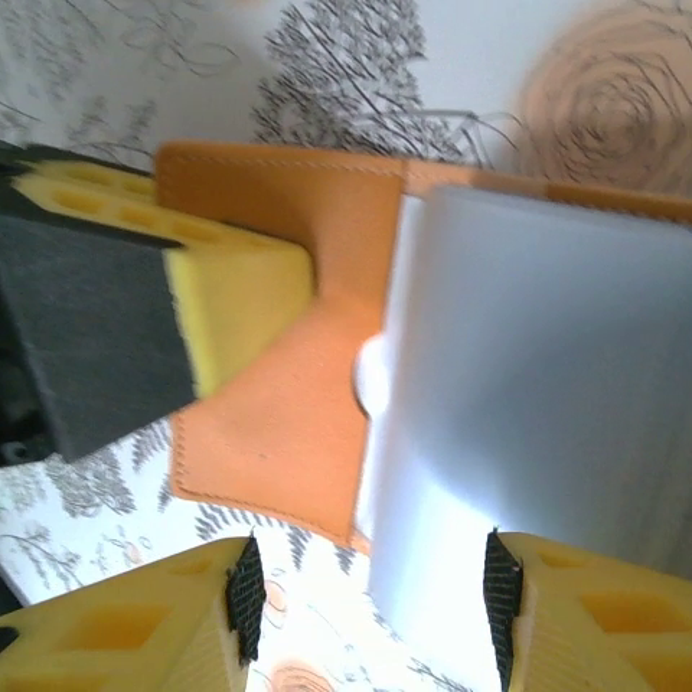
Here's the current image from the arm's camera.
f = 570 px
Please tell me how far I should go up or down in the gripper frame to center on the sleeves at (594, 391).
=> 2.6 cm up.
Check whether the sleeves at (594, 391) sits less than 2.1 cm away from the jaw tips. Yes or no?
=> No.
